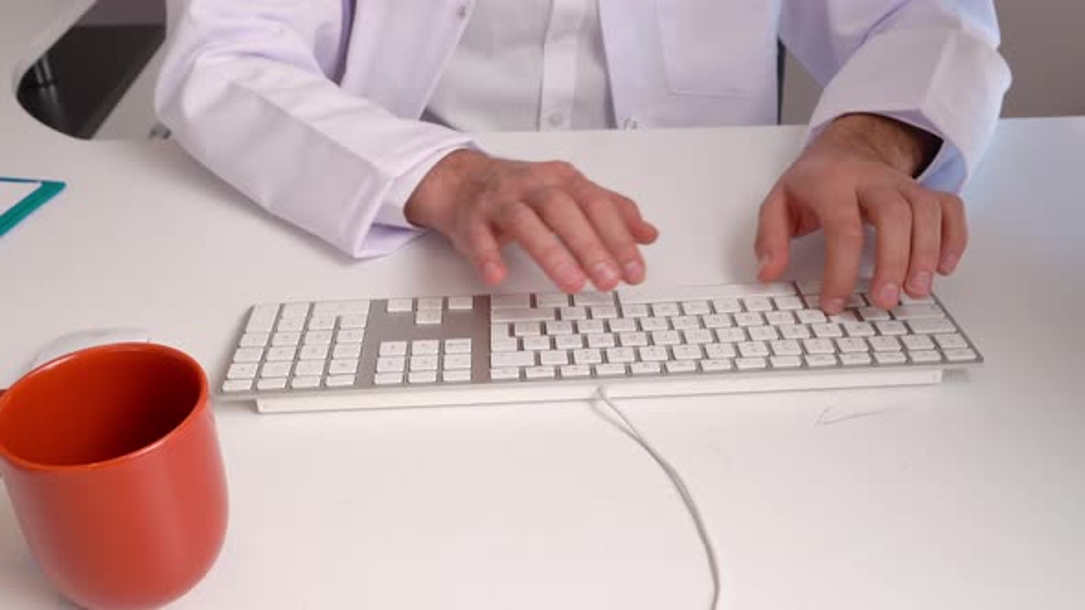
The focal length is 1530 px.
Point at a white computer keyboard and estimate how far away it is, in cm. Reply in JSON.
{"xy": [583, 348], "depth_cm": 87.2}
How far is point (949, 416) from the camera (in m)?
0.841
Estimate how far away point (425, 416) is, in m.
0.843
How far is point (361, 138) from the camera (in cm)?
102.1
